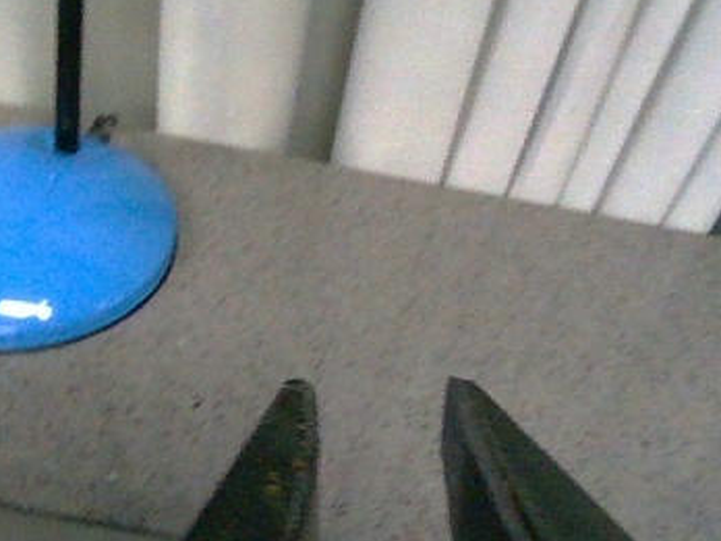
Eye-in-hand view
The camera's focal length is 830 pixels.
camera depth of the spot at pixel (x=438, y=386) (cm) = 34.8
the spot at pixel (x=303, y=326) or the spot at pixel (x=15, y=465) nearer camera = spot at pixel (x=15, y=465)
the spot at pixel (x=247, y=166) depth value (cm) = 43.5
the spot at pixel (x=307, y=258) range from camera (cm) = 39.1
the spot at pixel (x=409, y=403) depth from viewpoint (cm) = 33.9
